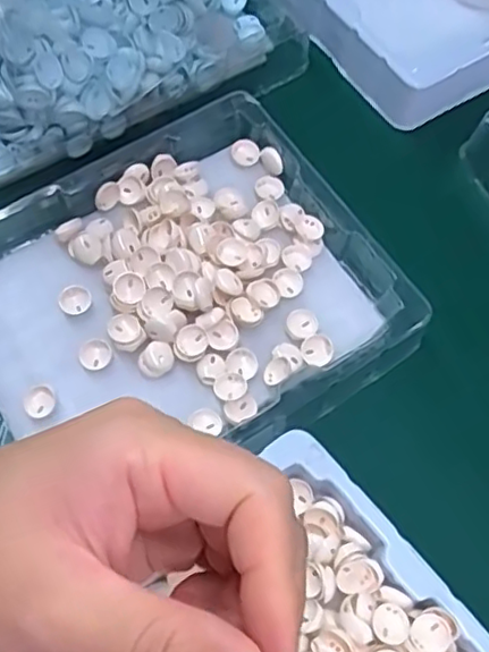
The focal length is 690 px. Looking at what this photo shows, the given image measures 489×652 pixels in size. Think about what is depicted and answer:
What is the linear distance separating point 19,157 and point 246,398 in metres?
0.183

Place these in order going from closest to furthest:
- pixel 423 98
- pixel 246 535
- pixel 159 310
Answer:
pixel 246 535
pixel 159 310
pixel 423 98

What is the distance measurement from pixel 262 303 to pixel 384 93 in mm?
161

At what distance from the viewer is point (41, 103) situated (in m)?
0.342

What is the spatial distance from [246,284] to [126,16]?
0.148 metres

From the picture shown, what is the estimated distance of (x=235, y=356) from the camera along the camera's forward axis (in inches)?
13.06

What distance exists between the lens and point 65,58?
13.46 inches

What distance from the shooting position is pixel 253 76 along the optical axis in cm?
42.9

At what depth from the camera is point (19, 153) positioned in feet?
1.225

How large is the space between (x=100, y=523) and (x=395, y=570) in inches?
6.54

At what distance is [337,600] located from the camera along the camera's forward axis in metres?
0.284

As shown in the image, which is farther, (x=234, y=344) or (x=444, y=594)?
(x=234, y=344)

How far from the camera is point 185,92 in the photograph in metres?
0.404

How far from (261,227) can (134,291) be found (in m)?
0.077

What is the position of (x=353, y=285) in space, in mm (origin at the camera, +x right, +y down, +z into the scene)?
(56, -21, 361)

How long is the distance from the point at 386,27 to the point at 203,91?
0.393ft

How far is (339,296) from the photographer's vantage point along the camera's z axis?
1.163ft

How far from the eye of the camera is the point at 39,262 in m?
0.354

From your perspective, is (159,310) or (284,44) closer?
(159,310)

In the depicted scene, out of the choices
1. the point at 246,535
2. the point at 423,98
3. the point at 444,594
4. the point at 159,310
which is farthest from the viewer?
the point at 423,98

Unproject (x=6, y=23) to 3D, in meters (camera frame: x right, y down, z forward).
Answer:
(-0.112, -0.142, 0.329)

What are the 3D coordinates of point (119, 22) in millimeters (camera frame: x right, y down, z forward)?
(-63, -153, 356)

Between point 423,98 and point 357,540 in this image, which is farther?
point 423,98
